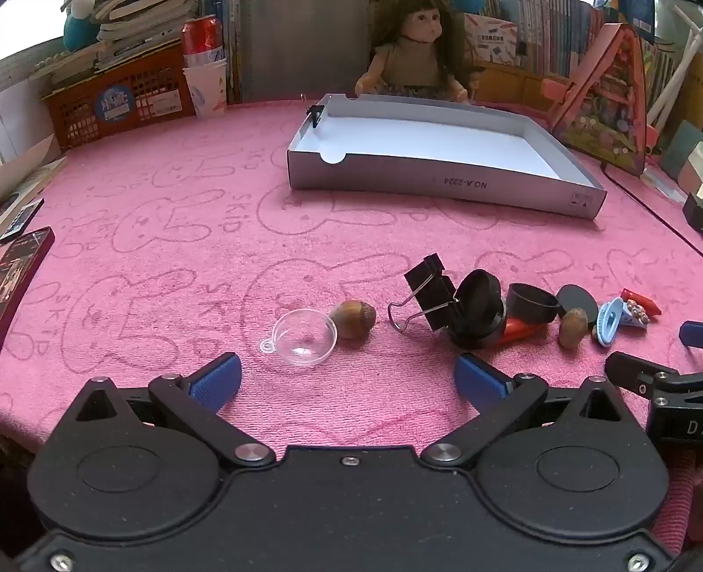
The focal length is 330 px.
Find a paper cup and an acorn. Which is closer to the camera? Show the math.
Paper cup: at (206, 80), depth ~ 42.2 cm
Acorn: at (352, 316), depth ~ 15.9 cm
Compare the depths: 15.9 < 42.2
Closer to the camera: acorn
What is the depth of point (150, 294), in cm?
18.7
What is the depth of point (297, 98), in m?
0.52
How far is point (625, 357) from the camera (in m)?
0.13
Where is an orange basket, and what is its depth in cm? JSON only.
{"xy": [147, 90], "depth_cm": 45.7}
